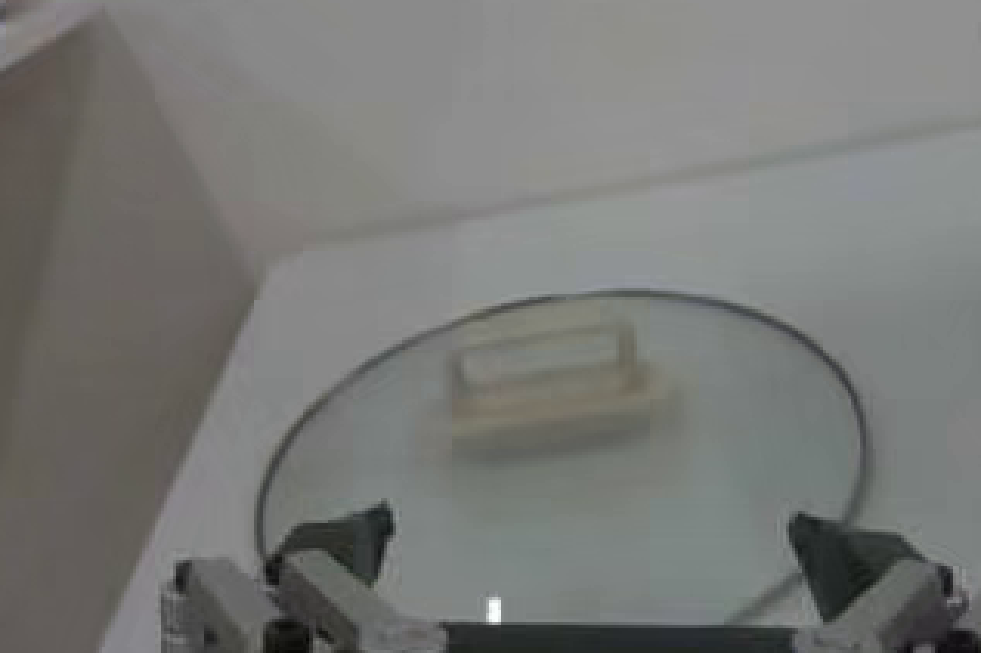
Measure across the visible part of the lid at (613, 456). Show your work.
Real span ≈ 28.2 cm
Edges: (280, 451), (865, 461)
Span in the image = sqrt((865 - 280)^2 + (461 - 451)^2) = 585 px
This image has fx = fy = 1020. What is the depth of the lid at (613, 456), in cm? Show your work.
Depth = focal length * real span / span in the image = 1020 * 28.2 / 585 = 49.2 cm
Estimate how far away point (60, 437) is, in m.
0.807
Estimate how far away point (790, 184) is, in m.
0.695
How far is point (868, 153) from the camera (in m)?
0.719
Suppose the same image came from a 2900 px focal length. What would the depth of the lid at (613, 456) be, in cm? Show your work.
Depth = focal length * real span / span in the image = 2900 * 28.2 / 585 = 139.8 cm
